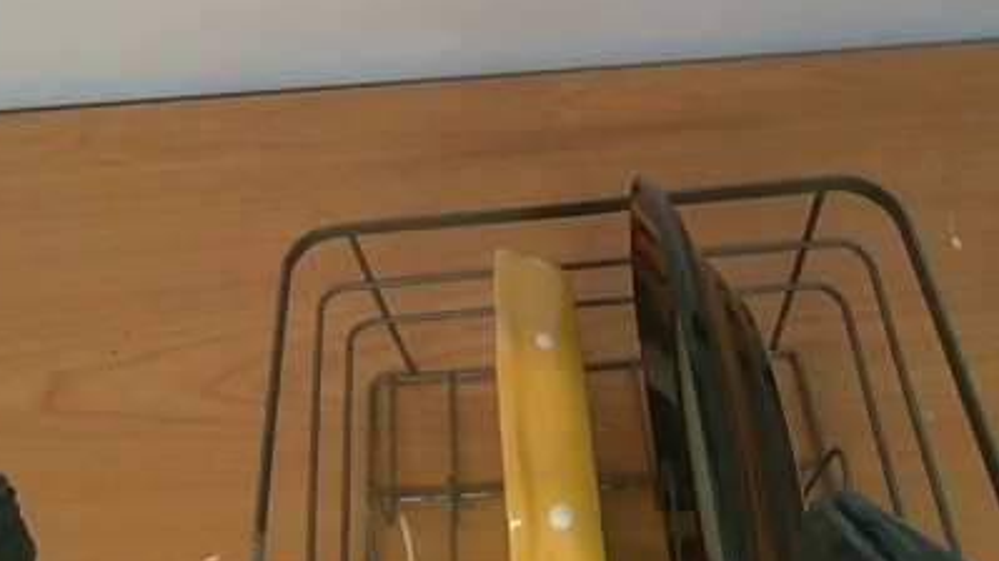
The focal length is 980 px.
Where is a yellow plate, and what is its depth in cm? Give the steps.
Position in the image: (552, 542)
Endpoints: (507, 524), (599, 515)
Apparent size = sqrt((599 - 507)**2 + (524 - 515)**2) = 92 px
True size ~ 2.6 cm
Distance from the camera = focal length * true size / apparent size = 980 * 2.6 / 92 = 27.7 cm
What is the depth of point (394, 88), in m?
0.609
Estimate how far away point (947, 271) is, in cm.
48.5
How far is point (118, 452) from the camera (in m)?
0.498
